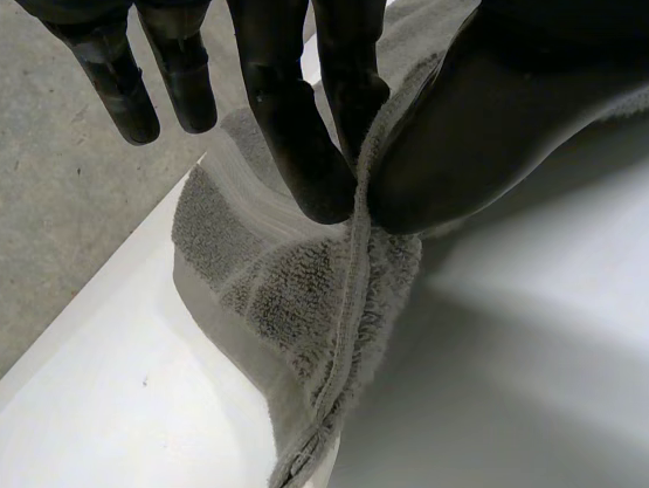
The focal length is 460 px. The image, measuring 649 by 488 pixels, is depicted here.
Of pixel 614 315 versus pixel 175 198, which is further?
pixel 175 198

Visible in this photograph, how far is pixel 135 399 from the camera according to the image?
0.28 meters

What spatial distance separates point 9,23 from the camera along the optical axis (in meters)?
0.54

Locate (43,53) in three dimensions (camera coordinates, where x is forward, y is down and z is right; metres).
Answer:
(0.555, -0.225, -0.332)

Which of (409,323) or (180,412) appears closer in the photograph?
(409,323)

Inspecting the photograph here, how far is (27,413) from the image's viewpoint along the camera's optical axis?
38.5 centimetres

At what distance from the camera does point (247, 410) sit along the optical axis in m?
0.21

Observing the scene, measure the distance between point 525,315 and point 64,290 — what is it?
60.7 cm

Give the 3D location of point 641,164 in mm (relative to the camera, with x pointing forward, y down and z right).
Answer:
(166, -29, 116)

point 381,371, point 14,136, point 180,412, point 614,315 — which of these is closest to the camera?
point 614,315

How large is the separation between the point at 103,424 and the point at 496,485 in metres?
0.26

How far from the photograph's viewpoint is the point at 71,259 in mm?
601

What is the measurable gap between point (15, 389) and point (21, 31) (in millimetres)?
403

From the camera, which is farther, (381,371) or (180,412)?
(180,412)

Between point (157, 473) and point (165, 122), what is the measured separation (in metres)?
0.52

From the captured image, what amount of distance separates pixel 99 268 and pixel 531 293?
59.4 centimetres

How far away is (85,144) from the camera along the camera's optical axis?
591 millimetres

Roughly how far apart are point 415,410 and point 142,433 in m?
0.17

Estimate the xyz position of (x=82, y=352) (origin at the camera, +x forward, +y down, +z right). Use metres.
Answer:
(0.396, 0.094, -0.209)

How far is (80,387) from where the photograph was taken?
0.35 metres

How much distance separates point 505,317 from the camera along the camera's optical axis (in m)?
0.16

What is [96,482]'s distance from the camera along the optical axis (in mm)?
250

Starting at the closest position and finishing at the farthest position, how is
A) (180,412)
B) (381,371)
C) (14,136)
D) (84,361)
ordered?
(381,371), (180,412), (84,361), (14,136)
